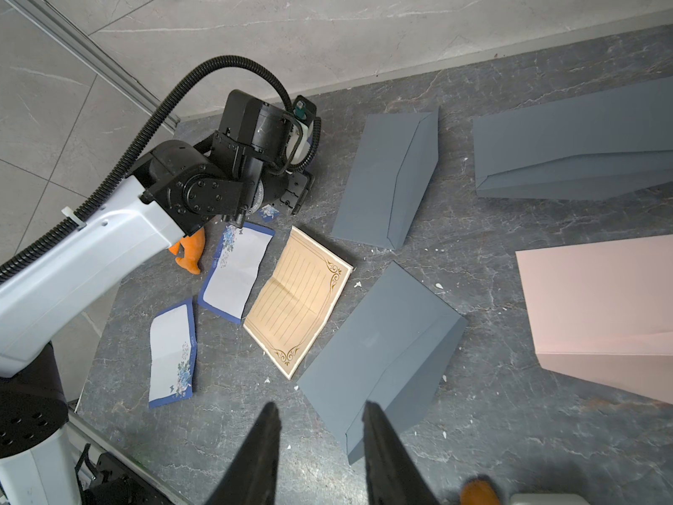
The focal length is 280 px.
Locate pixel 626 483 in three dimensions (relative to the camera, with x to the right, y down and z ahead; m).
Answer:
(0.265, 0.197, 0.270)

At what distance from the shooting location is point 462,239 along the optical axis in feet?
1.255

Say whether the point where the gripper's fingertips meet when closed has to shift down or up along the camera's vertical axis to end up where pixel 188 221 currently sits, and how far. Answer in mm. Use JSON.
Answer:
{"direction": "up", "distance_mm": 78}

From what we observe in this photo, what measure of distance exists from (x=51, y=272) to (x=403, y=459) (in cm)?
27.9

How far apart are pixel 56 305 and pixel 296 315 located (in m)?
0.284

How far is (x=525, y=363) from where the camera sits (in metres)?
0.321

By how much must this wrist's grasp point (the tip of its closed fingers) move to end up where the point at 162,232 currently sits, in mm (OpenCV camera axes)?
(-156, -68, 155)

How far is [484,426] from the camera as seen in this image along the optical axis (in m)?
0.318

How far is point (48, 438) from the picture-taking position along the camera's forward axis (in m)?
0.259

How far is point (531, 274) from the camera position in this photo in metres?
0.342

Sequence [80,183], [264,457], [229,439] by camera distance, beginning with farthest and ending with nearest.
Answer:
[80,183]
[229,439]
[264,457]

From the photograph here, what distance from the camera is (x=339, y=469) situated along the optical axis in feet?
1.185

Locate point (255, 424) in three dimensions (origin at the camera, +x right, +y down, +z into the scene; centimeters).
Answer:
(-2.3, 4.6, 8.0)

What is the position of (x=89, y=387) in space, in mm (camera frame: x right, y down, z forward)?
(-537, 274, 588)

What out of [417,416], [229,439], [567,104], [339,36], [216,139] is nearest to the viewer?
[216,139]

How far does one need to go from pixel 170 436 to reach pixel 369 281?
1.396ft

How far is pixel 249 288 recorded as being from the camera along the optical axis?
1.629 ft

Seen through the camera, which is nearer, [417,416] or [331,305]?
[417,416]

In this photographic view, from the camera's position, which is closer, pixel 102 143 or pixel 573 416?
pixel 573 416

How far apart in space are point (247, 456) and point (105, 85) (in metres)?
0.897

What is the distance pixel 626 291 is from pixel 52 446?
60.0 cm

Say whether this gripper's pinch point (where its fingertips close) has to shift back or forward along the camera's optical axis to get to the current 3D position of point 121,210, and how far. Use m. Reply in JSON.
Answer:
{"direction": "forward", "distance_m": 0.134}

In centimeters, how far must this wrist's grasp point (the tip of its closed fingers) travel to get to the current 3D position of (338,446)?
33.1

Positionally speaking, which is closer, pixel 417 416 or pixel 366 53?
pixel 417 416

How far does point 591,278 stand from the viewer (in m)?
0.321

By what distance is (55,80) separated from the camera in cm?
57.3

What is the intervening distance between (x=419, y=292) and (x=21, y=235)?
77.7cm
